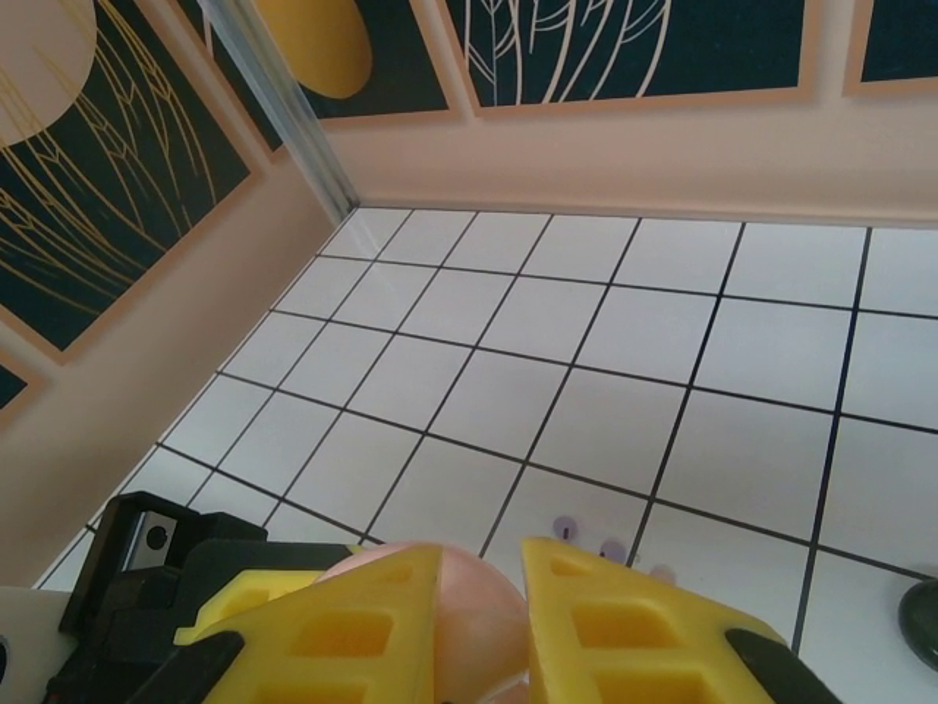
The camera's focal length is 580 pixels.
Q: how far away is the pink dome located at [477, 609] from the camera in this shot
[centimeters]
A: 9.3 cm
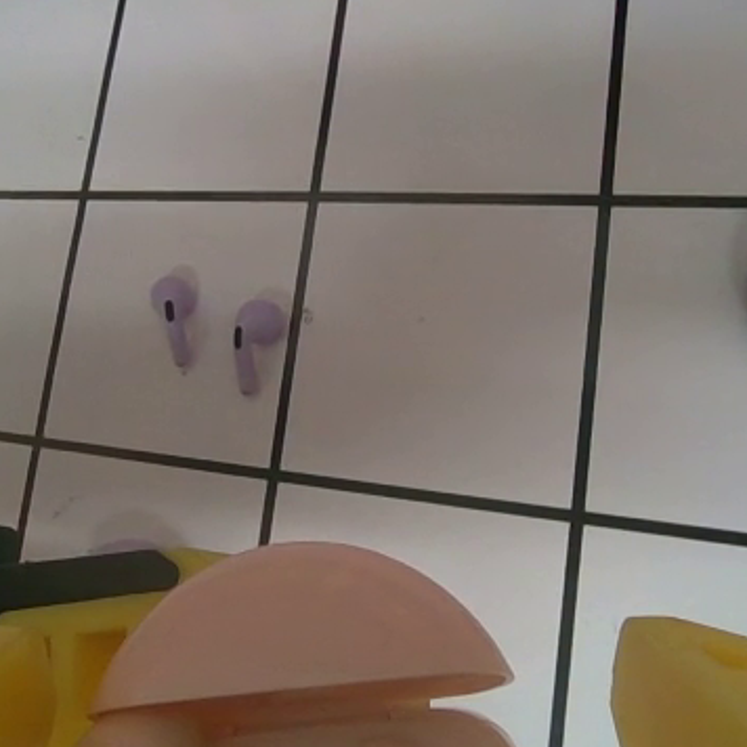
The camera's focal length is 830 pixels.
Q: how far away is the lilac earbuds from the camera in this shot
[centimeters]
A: 28.9 cm
